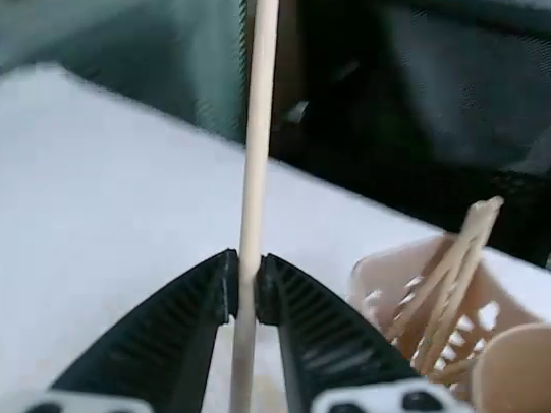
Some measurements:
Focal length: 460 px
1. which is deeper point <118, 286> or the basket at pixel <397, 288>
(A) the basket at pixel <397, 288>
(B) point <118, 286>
B
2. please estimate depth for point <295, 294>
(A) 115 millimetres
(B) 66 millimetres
A
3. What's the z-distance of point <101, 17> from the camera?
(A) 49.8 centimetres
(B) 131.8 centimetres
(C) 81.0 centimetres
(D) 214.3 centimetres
C
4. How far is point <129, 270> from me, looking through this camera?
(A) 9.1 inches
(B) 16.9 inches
B
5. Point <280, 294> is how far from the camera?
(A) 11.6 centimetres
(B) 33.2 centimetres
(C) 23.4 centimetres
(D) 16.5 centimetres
A
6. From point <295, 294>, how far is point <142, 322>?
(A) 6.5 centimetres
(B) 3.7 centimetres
B
